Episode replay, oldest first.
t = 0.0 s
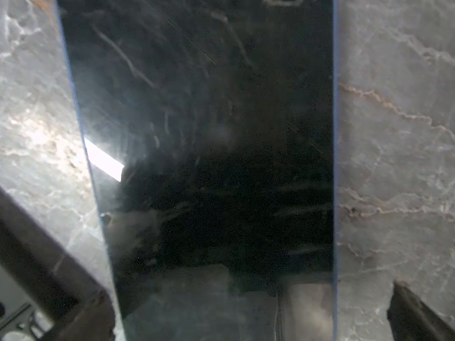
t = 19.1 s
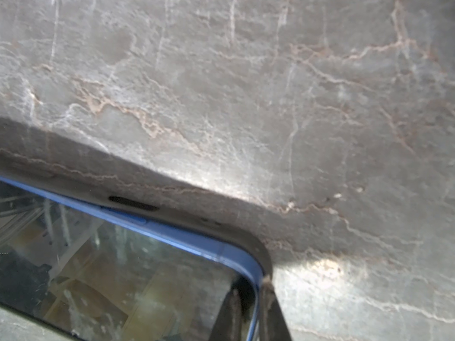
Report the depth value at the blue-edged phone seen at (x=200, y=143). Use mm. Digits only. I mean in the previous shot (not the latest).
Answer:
85
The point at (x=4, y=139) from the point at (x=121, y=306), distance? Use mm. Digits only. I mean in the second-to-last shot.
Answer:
62
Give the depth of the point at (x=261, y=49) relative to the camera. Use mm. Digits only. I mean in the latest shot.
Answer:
84
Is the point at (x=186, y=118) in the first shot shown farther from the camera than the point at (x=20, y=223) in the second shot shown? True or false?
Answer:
false
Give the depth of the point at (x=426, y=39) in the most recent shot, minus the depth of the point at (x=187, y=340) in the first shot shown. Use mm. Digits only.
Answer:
-36
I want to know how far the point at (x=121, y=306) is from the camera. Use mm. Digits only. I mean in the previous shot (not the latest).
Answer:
103
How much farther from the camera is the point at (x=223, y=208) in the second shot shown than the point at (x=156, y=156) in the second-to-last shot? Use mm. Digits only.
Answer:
21
